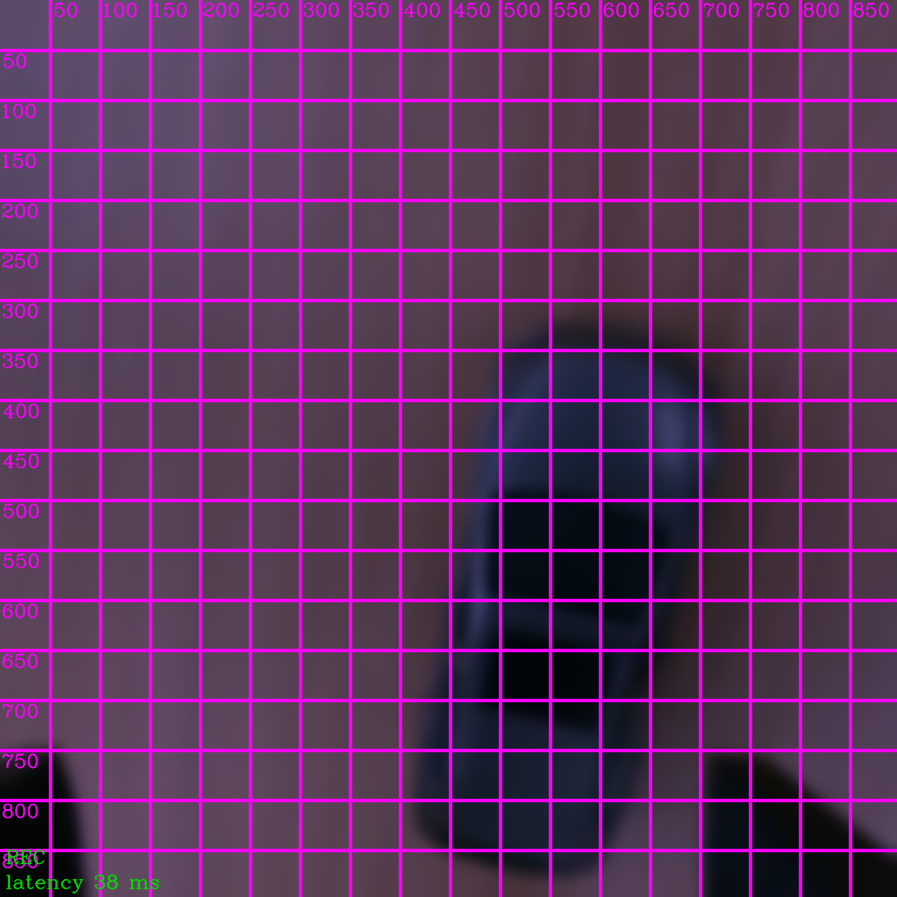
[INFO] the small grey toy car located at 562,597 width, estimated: 2.4 cm
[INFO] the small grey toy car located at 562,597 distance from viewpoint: 12.4 cm
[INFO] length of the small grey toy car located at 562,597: 6.4 cm
